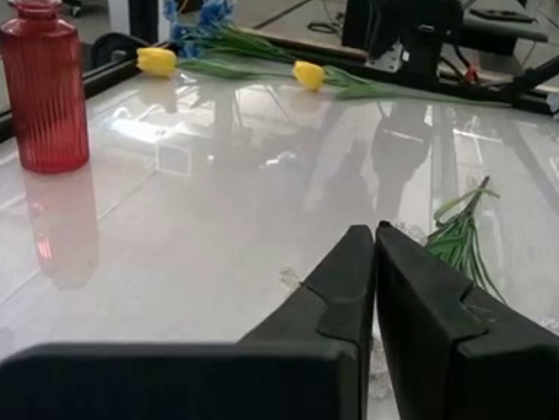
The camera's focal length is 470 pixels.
shift to point the gripper at the red vase at (39, 39) ... left by 22.4 centimetres, up by 2.3 centimetres
